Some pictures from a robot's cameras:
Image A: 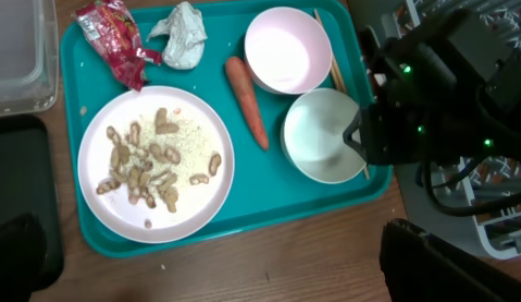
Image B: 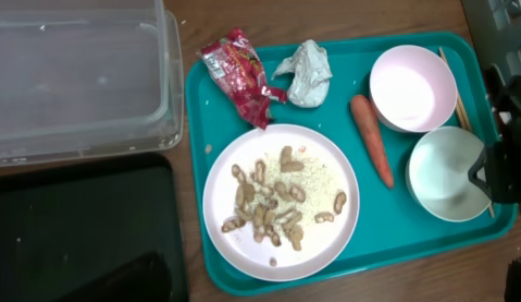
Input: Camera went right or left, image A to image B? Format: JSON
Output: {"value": "left"}
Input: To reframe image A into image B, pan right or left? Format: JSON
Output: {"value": "left"}
